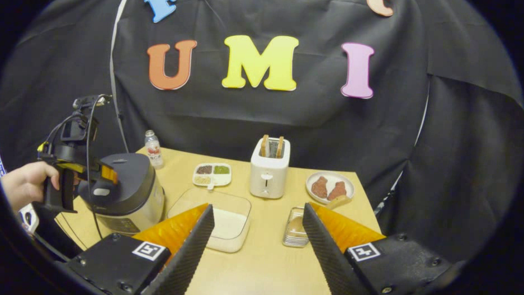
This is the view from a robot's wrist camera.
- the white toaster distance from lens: 558 millimetres
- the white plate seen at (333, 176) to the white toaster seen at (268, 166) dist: 340 millimetres
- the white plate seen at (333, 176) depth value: 710 millimetres
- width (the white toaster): 116 millimetres
